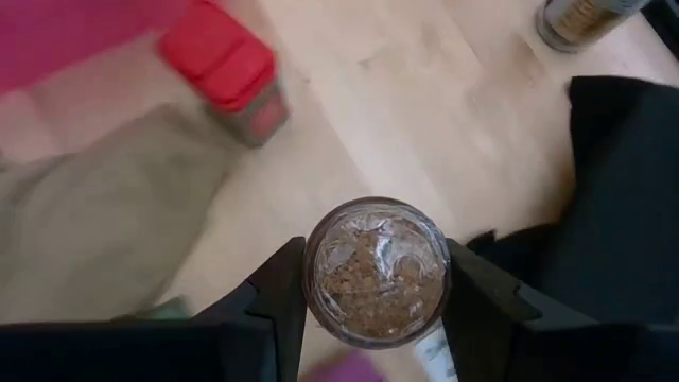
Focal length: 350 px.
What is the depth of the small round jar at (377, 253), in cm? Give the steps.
Physical span ≈ 3.7 cm
Opposite edges: (377, 197), (377, 348)
Apparent span = 348 − 197 = 151 px
Distance from the camera = focal length × physical span / apparent span = 350 × 3.7 / 151 = 8.6 cm
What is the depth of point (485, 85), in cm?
29.2
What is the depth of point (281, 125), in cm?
27.5
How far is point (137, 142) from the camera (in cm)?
22.2
